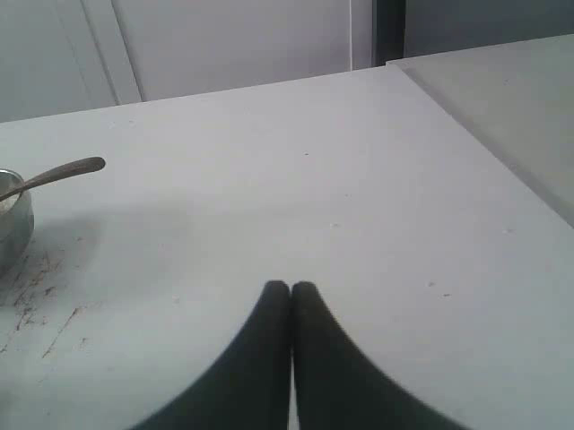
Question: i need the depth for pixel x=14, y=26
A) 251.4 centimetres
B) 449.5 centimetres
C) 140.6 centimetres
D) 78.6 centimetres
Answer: D

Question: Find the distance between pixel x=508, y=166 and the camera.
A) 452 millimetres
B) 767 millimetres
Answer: A

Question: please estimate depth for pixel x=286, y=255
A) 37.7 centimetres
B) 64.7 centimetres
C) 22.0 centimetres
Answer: A

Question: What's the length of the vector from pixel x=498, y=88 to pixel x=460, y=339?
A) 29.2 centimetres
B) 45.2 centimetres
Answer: B

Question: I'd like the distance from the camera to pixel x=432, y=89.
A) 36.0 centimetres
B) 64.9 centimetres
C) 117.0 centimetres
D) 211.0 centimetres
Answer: B

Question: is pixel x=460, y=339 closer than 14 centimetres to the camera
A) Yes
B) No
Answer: B

